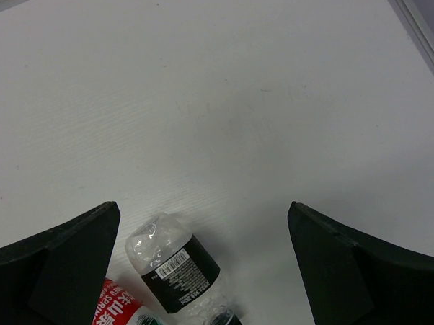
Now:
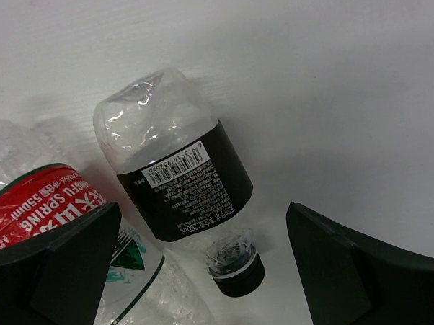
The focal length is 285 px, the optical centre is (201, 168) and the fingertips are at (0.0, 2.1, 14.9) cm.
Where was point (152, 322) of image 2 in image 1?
out of view
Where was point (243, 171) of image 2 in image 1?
[211, 260]
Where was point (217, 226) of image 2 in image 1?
[201, 296]
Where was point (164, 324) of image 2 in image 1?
out of view
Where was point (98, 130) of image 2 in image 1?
[129, 252]
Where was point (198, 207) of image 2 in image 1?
[188, 285]
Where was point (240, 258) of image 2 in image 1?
[223, 318]
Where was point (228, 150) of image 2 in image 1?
[200, 250]
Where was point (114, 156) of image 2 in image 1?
[139, 265]
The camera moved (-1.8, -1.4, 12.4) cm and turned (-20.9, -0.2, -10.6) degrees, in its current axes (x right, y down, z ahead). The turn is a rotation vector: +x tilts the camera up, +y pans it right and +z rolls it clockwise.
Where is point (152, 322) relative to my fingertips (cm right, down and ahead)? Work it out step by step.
In image 1: out of view, so can't triangulate
Estimated depth: about 16.2 cm
Right of the camera = (x - centre x) * depth / focal length = (152 - 201) * 16.2 / 285 = -2.8 cm
Down from the camera = (y - centre y) * depth / focal length = (322 - 168) * 16.2 / 285 = 8.8 cm
From the fingertips = (right, down, depth) - fingertips = (-2.8, 8.8, 16.2) - (0.0, 2.1, 14.9) = (-2.8, 6.7, 1.3) cm
Would closing now pinch that exact spot? no
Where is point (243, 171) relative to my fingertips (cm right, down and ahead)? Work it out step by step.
In image 1: (211, 260)
Lens distortion: small
Without the rotation = (211, 260) rotated by (20.9, 0.2, 10.6) degrees = (205, 154)
Disparity in x = 205 - 243 = -38 px
Pixels from centre = 205 - 201 = 4 px
Depth = (focal length * move right - pixels from centre * move ahead) / disparity = (285 * (-1.8) - 4 * 12.4) / (-38) = (-513 - 49.6) / (-38) = -562.6 / (-38) = 14.8 cm
Right of the camera = (x - centre x) * depth / focal length = (243 - 201) * 14.8 / 285 = 2.2 cm
Down from the camera = (y - centre y) * depth / focal length = (171 - 168) * 14.8 / 285 = 0.2 cm
From the fingertips = (right, down, depth) - fingertips = (2.2, 0.2, 14.8) - (0.0, 2.1, 14.9) = (2.2, -1.9, -0.1) cm
Would closing now pinch that exact spot? maybe
